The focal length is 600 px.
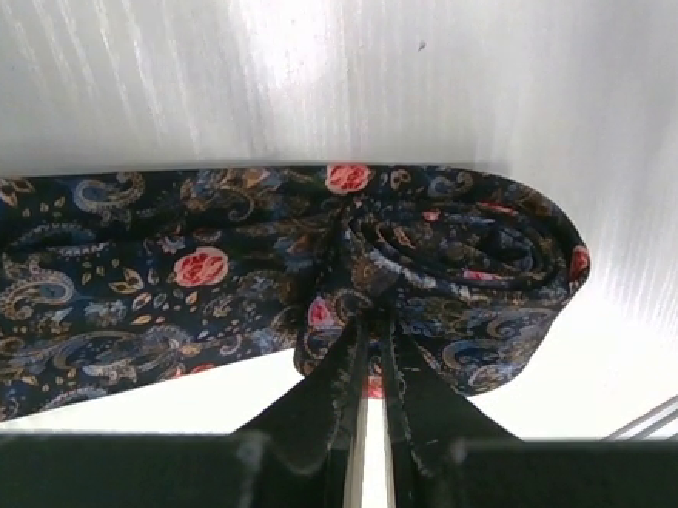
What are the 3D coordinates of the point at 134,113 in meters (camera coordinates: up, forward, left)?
(0.029, 0.122, 0.041)

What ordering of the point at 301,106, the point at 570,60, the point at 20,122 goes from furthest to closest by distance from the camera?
the point at 570,60 → the point at 301,106 → the point at 20,122

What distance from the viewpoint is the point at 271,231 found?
0.151 metres

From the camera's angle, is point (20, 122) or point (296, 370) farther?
point (296, 370)

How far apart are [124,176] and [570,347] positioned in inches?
7.67

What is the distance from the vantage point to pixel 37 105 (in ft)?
0.375

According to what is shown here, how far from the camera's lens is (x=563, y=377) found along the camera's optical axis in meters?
0.257

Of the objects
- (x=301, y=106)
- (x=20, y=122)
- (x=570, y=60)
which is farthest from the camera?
(x=570, y=60)

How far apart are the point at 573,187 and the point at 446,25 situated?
0.081m

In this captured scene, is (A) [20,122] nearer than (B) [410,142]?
Yes

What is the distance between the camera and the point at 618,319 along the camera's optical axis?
253 millimetres

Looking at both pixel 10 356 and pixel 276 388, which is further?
pixel 276 388

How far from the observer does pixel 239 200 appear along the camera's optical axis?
0.476 feet

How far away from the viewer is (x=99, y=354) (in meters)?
0.154

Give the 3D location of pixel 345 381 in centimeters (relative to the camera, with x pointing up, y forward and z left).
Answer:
(-2.2, 10.1, -0.2)

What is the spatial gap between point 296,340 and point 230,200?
0.049 m

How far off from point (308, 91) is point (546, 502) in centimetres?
12.0

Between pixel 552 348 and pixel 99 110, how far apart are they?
19.6cm

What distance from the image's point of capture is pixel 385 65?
0.463 feet

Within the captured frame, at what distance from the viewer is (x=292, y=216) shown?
15.1 centimetres

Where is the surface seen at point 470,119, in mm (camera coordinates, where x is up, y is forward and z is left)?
(37, 160, -37)

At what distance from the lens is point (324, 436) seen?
0.255 feet

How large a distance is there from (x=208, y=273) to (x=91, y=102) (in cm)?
5.1
